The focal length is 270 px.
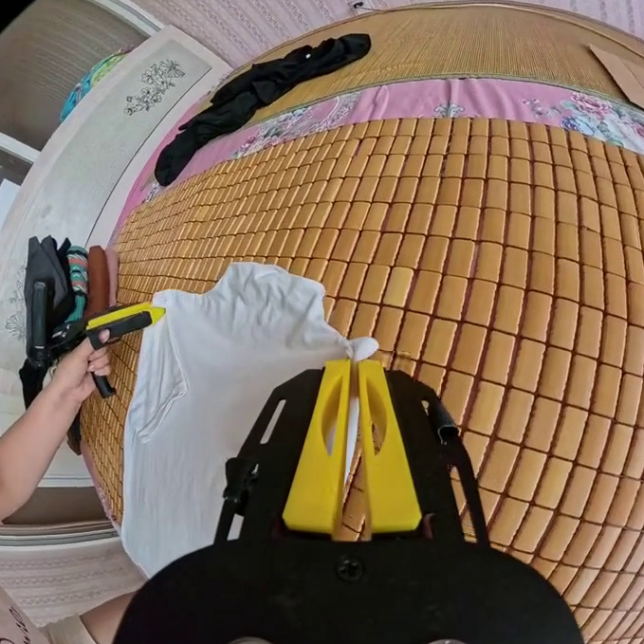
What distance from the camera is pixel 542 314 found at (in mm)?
145

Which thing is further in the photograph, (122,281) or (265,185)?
(122,281)

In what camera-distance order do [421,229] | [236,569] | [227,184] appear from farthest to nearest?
[227,184] > [421,229] > [236,569]

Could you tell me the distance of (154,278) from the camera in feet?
1.520

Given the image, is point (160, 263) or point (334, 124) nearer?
point (334, 124)

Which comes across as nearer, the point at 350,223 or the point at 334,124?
the point at 350,223

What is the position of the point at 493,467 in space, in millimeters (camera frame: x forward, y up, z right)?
(132, -92, 111)

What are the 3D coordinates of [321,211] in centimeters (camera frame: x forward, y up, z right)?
(27.7, 11.9, -0.3)

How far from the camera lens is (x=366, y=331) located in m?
0.209

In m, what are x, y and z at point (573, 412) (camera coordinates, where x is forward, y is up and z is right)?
(0.115, -0.053, 0.162)

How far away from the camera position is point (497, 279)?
0.552ft

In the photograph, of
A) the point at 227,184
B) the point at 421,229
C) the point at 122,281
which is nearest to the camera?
the point at 421,229

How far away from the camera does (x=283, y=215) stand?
309 millimetres

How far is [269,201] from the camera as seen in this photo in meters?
0.338

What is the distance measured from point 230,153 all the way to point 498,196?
50.5 cm

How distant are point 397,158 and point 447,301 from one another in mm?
176

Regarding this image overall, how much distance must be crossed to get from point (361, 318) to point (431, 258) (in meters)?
0.075

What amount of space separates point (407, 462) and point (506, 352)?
0.134 metres

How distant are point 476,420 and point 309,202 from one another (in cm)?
27.4

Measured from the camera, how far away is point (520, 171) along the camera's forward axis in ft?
0.595

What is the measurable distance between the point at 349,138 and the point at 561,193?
0.253 metres

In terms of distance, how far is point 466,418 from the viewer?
0.151 meters

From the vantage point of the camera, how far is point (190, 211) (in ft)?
1.521
